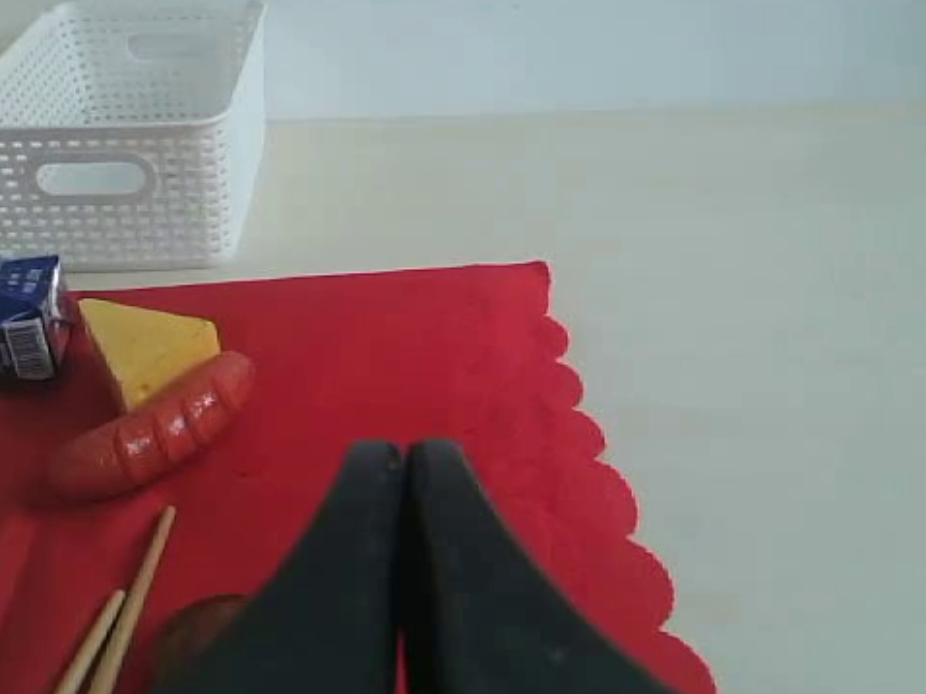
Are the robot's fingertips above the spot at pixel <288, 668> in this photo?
Yes.

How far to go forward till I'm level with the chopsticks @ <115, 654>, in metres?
The approach-axis offset between the TCP and the chopsticks @ <115, 654> is 0.145 m.

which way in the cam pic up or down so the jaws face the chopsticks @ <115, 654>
In the wrist camera image, pointing straight at the chopsticks @ <115, 654> requires the gripper to move down.

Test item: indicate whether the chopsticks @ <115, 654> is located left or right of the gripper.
With respect to the fingers, the chopsticks @ <115, 654> is located on the left.

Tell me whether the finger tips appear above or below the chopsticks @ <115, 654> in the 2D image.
In the 2D image, the finger tips are above the chopsticks @ <115, 654>.

